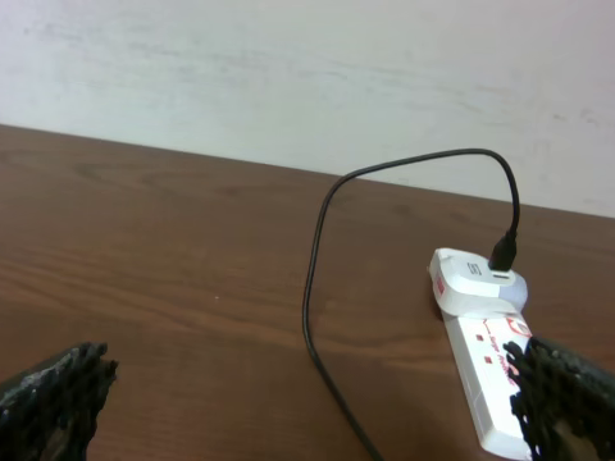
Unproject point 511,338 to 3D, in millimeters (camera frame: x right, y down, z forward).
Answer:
(152, 81, 310)

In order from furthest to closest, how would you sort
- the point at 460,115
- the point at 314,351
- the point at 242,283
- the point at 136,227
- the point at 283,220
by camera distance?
the point at 460,115 > the point at 283,220 > the point at 136,227 > the point at 242,283 > the point at 314,351

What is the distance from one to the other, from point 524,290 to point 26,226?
0.47 metres

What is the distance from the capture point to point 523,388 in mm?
89

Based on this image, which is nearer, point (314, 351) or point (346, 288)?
point (314, 351)

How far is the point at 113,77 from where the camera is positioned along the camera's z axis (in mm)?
575

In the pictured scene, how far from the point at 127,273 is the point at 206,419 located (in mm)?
167

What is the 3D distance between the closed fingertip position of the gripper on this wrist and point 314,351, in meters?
0.23

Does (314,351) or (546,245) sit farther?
(546,245)

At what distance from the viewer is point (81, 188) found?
0.49 metres

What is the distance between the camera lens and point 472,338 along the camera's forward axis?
1.037 ft

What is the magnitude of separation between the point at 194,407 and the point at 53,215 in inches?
11.48

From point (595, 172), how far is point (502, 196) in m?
0.13

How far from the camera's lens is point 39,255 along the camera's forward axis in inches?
14.83

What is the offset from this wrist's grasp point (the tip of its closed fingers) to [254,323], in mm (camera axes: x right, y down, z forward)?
(-41, 40, 239)

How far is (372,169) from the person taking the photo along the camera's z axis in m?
0.61

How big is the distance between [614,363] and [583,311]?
63 mm

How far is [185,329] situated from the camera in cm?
31.9

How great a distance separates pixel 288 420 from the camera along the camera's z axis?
26.4 cm

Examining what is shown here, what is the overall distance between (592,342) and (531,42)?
365mm

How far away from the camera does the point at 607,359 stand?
0.34 m

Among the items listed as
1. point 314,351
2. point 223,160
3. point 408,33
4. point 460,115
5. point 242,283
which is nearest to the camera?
point 314,351

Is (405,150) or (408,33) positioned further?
(405,150)

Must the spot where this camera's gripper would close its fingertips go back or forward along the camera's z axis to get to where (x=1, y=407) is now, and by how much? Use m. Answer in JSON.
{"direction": "back", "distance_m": 0.026}

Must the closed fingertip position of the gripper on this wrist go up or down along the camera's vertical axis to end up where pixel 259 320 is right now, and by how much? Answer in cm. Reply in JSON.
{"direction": "down", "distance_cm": 3.9}

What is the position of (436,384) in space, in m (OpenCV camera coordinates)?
(0.093, 0.111, 0.300)

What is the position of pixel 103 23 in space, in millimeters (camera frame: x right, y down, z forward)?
(-270, -274, 541)
